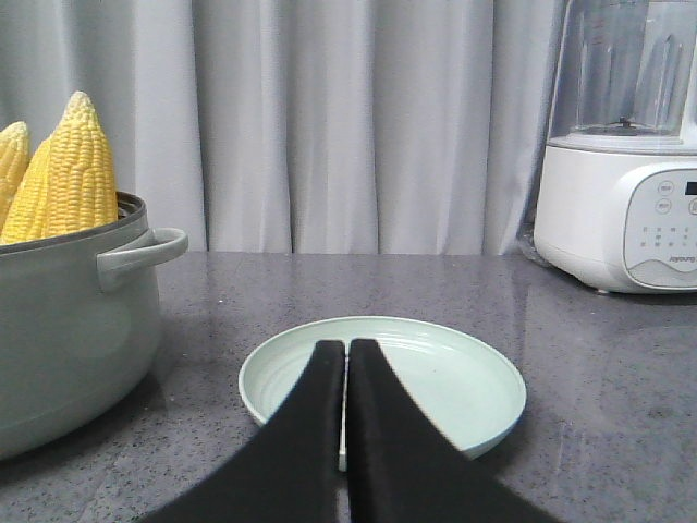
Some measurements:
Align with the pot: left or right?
Left, that's it.
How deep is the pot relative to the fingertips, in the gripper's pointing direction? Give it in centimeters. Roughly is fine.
Around 18 centimetres forward.
